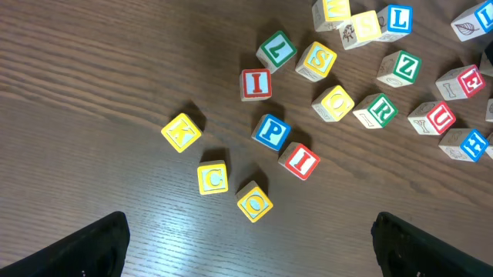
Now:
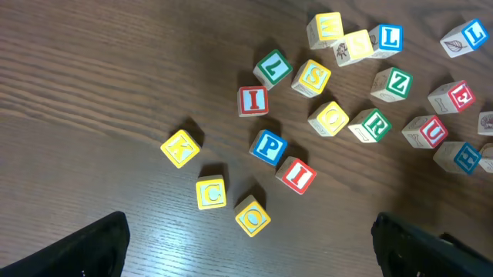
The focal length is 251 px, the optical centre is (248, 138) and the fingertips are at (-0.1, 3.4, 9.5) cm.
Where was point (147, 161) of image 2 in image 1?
[147, 146]
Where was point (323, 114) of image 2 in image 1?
[327, 98]
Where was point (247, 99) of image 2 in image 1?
[250, 82]
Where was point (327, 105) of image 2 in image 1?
[332, 89]
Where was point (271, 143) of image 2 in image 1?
[274, 128]
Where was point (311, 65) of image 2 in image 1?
[316, 47]
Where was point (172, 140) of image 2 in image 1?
[172, 124]
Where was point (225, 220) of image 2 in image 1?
[226, 205]
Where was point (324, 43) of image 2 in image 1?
[330, 24]
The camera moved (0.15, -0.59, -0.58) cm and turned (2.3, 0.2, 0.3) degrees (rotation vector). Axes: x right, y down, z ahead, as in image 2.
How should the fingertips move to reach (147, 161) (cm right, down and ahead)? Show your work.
Match in image 1: (147, 146)
Lens distortion: small
With the camera's turn undone = (147, 146) rotated by (-2.3, -0.2, -0.3) degrees = (146, 157)
Parallax in y = 157 − 161 = -4 px, too small to triangulate
Depth by eye ≈ 28.4 cm
Right of the camera = (x − centre x) × depth ÷ focal length = (147 − 248) × 28.4 ÷ 251 = -11.4 cm
Down from the camera = (y − centre y) × depth ÷ focal length = (161 − 138) × 28.4 ÷ 251 = 2.6 cm
From the fingertips = (right, down, depth) − fingertips = (-11.4, 2.6, 28.4) − (-0.1, 3.4, 9.5) = (-11.3, -0.8, 18.9) cm
Between the fingers? no
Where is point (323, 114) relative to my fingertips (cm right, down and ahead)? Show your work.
Match in image 1: (327, 98)
Lens distortion: small
With the camera's turn undone = (327, 98) rotated by (-2.3, -0.2, -0.3) degrees = (325, 108)
Parallax in y = 108 − 114 = -6 px, too small to triangulate
Depth by eye ≈ 28.0 cm
Right of the camera = (x − centre x) × depth ÷ focal length = (323 − 248) × 28.0 ÷ 251 = 8.4 cm
Down from the camera = (y − centre y) × depth ÷ focal length = (114 − 138) × 28.0 ÷ 251 = -2.7 cm
From the fingertips = (right, down, depth) − fingertips = (8.4, -2.7, 28.0) − (-0.1, 3.4, 9.5) = (8.5, -6.1, 18.5) cm
Between the fingers? no
